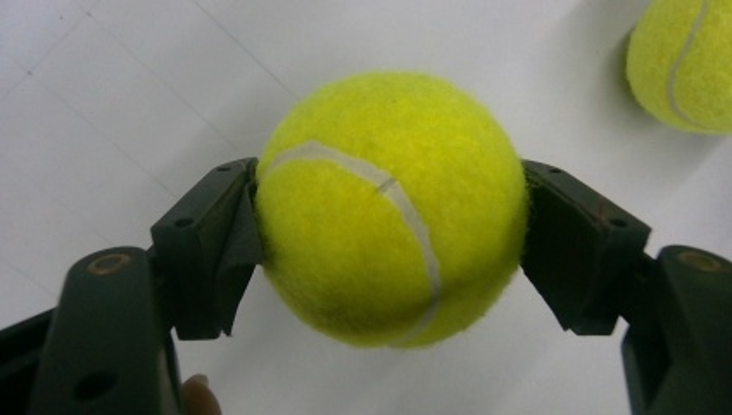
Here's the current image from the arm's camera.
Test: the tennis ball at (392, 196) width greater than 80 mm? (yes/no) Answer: no
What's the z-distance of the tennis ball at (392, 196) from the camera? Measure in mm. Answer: 60 mm
